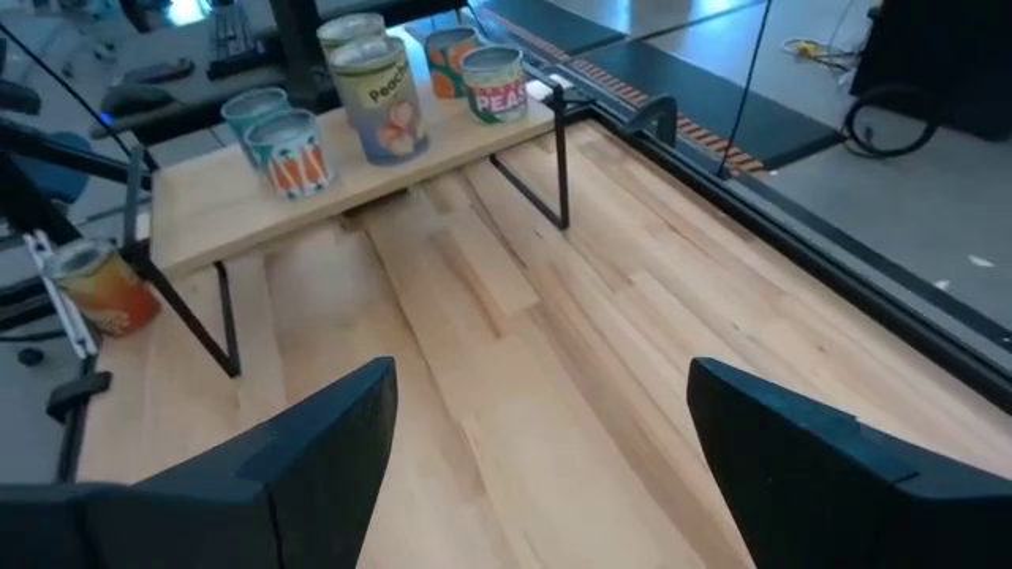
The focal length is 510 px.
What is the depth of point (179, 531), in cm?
4.4
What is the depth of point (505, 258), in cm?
60.6
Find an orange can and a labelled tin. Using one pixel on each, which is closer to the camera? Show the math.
Orange can: pixel (89, 271), depth ~ 53.6 cm
Labelled tin: pixel (370, 68), depth ~ 43.6 cm
Depths: 43.6 < 53.6
Closer: labelled tin
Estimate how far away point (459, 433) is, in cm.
45.0
